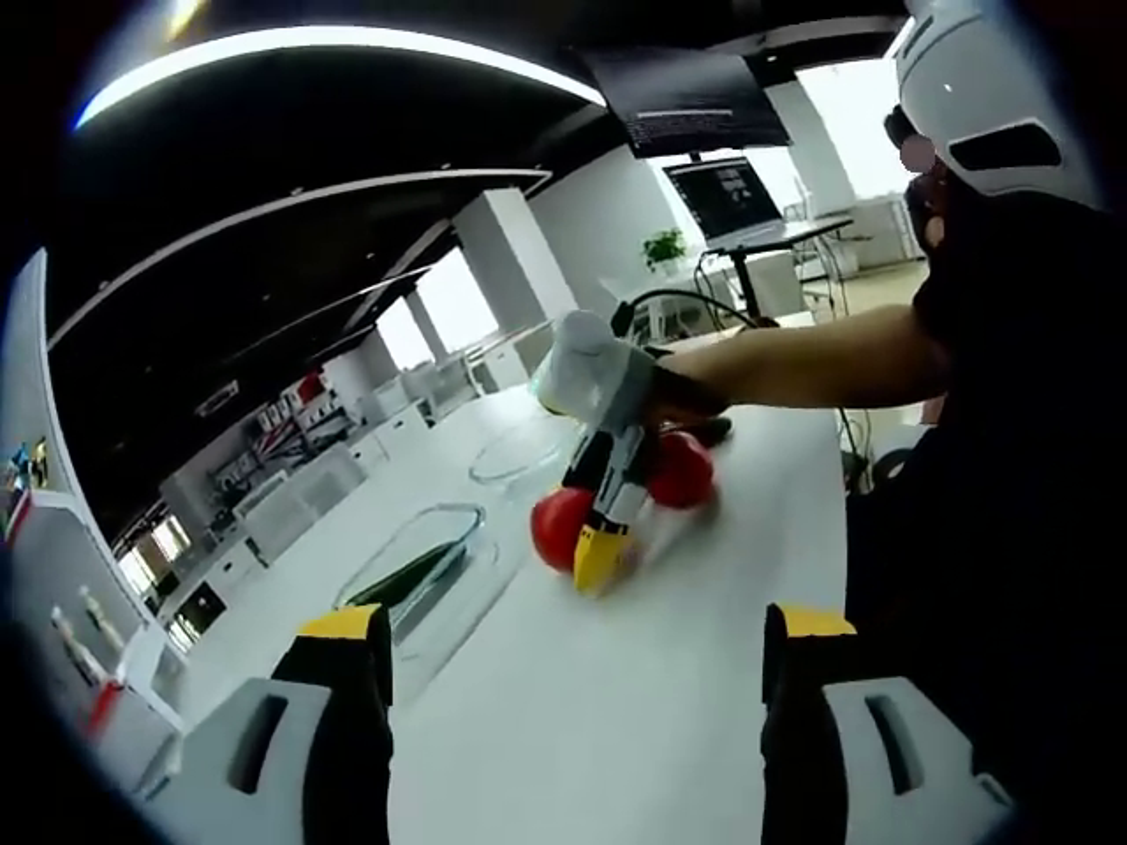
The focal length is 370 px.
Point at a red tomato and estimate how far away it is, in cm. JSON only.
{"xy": [560, 511], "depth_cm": 29.1}
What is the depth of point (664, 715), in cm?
16.3
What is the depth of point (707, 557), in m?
0.26
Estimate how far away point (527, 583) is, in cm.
32.8
